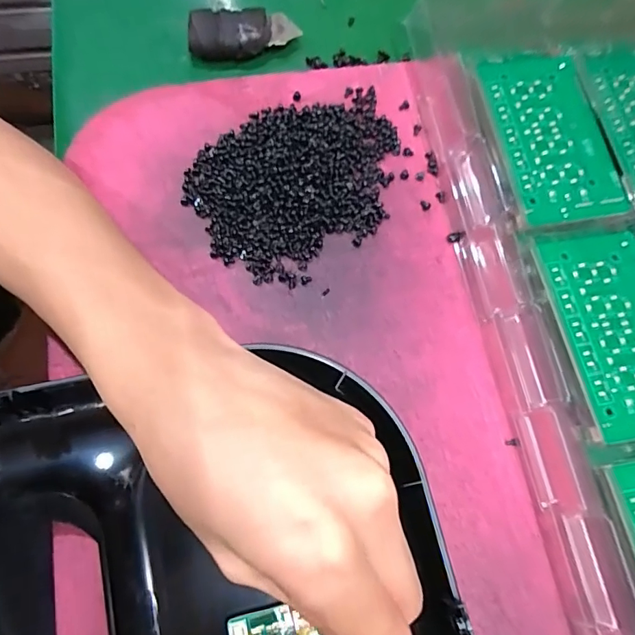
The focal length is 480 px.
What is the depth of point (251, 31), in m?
0.30
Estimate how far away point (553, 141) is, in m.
0.28
